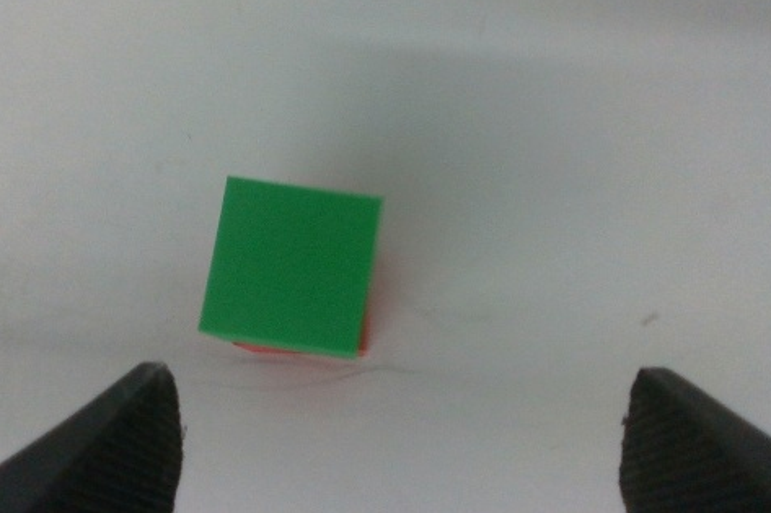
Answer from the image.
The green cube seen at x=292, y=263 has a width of 53mm.
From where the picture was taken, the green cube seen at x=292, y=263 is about 240mm away.
